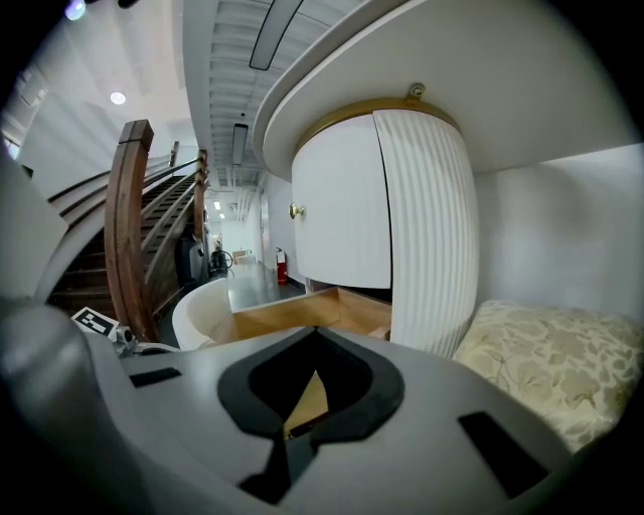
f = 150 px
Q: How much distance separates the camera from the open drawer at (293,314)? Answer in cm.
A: 34.3 cm
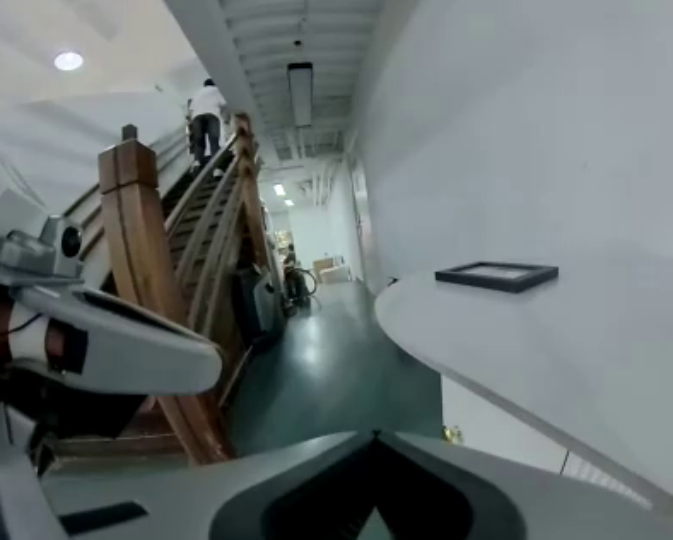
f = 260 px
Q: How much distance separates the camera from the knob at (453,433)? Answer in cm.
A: 26.1 cm
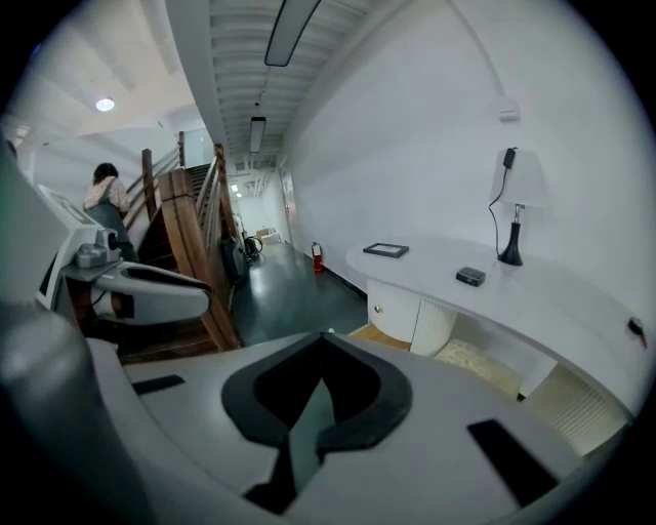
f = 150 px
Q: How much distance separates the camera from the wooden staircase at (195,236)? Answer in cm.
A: 68.0 cm
